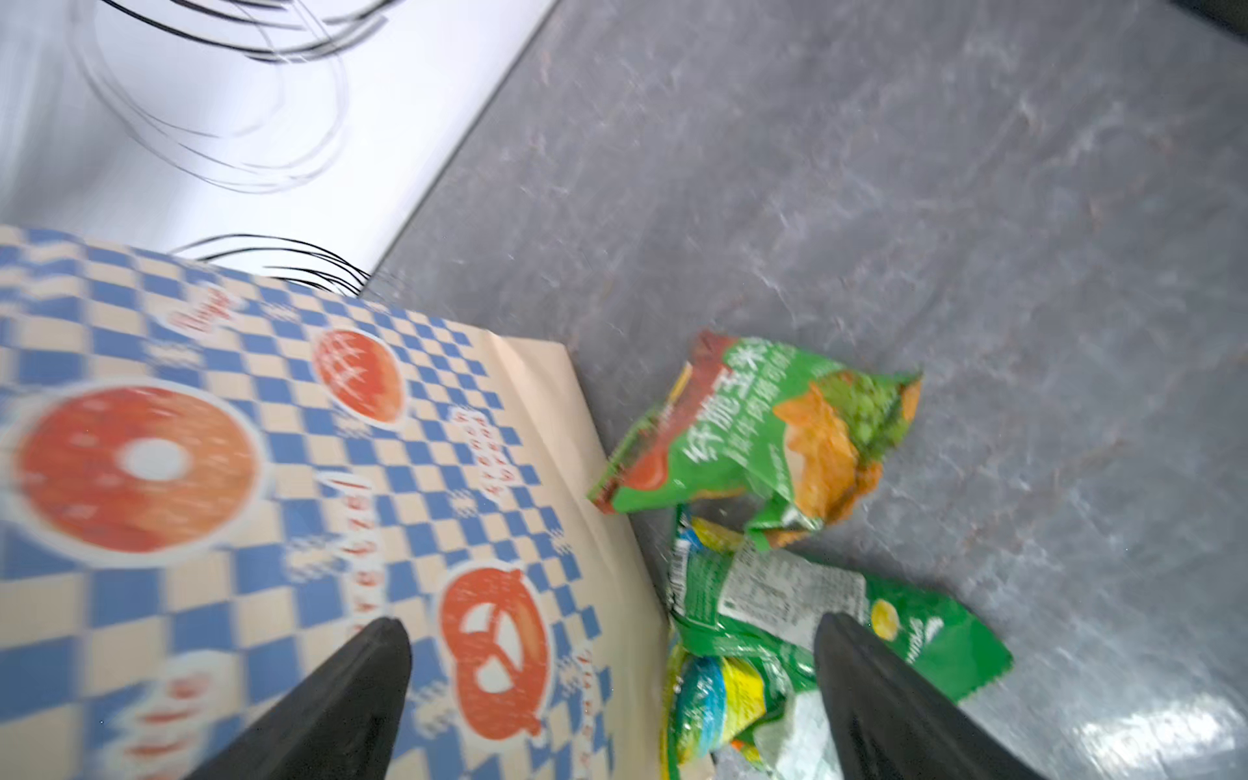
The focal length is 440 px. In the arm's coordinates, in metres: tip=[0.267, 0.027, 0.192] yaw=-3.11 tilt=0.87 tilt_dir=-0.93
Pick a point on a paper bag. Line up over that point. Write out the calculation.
Paper bag: pixel (271, 404)
Where the gripper would land: (784, 546)
Error right in the picture ≈ -0.119 m
Error up in the picture ≈ 0.056 m
Picture right, in the arm's axes = (cos(yaw), sin(yaw)) = (cos(-3.11), sin(-3.11)) = (-1.000, -0.032)
Picture up, in the arm's axes = (-sin(yaw), cos(yaw)) = (0.032, -1.000)
Move = error right × picture right + error up × picture up = -0.119 × (-1.000, -0.032) + 0.056 × (0.032, -1.000) = (0.121, -0.052) m
Goal = tip + move = (0.267, 0.027) + (0.121, -0.052) = (0.388, -0.025) m
Length of the move = √(0.121² + (-0.052)²) = 0.132 m
Lined up to begin with (within 0.02 m)? 0.132 ≥ 0.02, so no
